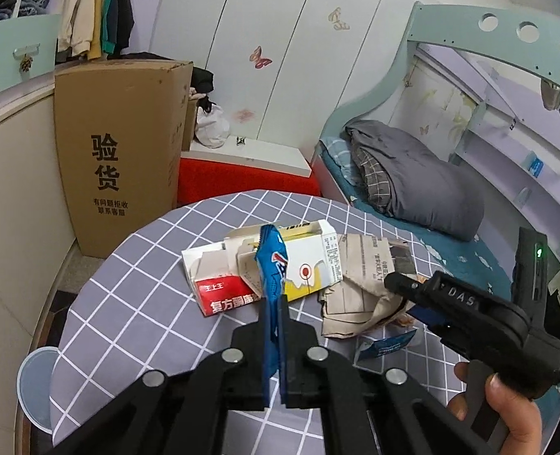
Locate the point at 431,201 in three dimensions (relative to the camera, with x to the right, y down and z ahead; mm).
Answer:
(727, -134, 1056)

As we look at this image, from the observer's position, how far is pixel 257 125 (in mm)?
1416

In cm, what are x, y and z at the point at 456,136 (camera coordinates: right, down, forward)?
(141.8, -74.8, 158.4)

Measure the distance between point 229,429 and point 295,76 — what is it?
1.506 metres

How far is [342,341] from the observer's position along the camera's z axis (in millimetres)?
224

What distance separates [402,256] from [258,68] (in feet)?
4.336

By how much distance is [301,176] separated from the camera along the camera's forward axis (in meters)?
1.314

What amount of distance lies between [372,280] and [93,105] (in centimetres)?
85.2

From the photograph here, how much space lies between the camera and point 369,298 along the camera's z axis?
235mm

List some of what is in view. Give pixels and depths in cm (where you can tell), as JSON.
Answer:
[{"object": "blue snack wrapper", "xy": [271, 266], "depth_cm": 13.7}, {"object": "grey checked tablecloth", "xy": [136, 294], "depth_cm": 19.6}, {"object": "grey quilt", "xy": [413, 179], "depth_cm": 103.1}, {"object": "round pale blue lid", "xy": [34, 389]}, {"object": "tall cardboard box", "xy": [120, 147], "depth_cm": 67.4}]

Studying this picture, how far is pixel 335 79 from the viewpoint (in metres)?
1.286

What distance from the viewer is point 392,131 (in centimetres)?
133.8

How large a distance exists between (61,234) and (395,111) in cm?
197.2

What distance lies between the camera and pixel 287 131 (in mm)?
1474

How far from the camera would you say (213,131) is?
117.2 cm

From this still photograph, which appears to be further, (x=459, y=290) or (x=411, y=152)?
(x=411, y=152)

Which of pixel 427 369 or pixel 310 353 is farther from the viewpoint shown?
pixel 427 369

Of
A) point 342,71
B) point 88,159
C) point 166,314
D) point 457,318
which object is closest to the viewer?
point 457,318
